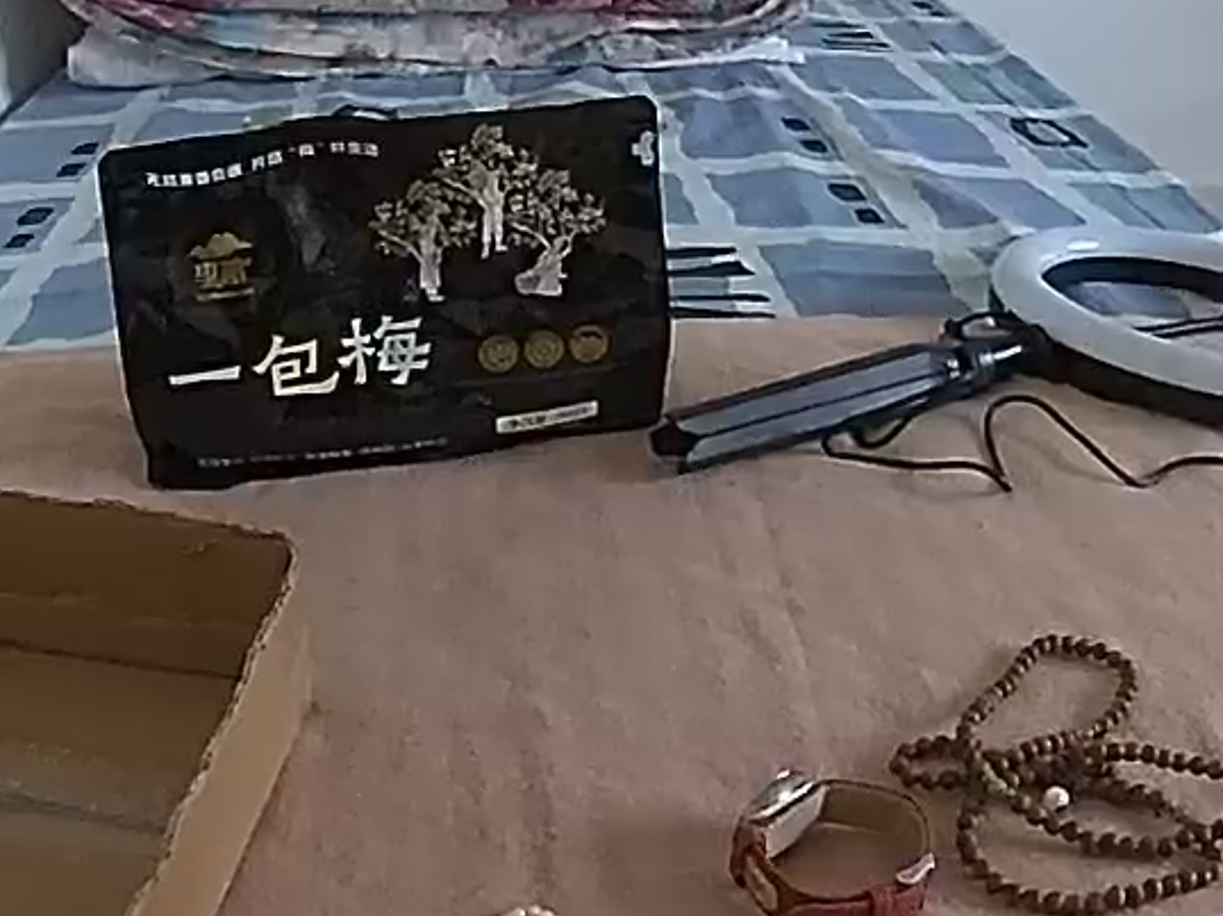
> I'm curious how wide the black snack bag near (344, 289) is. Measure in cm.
Probably around 15cm.
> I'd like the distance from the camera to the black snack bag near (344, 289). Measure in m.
The depth is 0.58m.
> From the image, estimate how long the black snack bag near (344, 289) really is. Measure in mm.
Around 233mm, longest side.
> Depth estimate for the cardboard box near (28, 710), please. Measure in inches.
18in.
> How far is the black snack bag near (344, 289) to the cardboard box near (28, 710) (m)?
My estimate is 0.22m.
